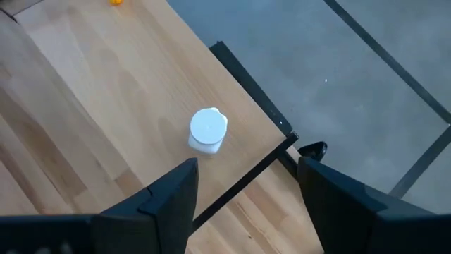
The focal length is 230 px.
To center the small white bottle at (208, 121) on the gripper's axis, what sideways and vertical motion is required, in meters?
left by 0.034 m / down by 0.023 m
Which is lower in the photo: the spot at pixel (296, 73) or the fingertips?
the fingertips
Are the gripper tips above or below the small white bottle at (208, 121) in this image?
below
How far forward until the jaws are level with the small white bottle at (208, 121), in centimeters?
13.4 cm
